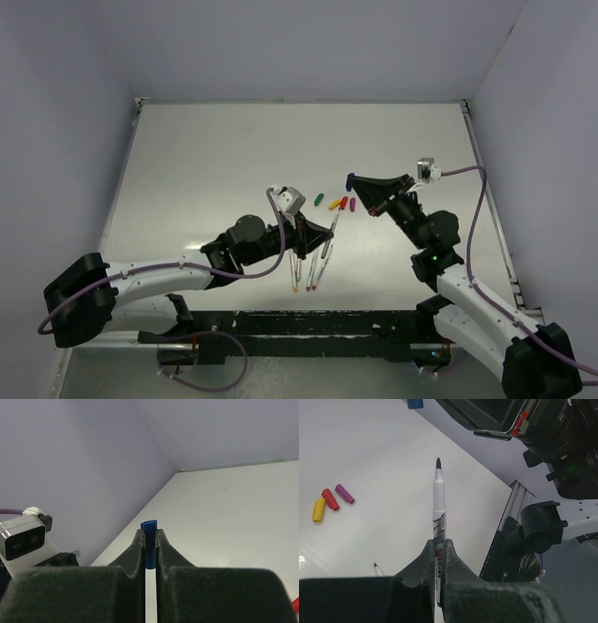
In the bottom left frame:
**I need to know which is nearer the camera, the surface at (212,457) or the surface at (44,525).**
The nearer one is the surface at (44,525).

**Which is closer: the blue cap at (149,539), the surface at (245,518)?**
Going with the blue cap at (149,539).

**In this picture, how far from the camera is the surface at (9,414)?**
It's 24.1 in away.

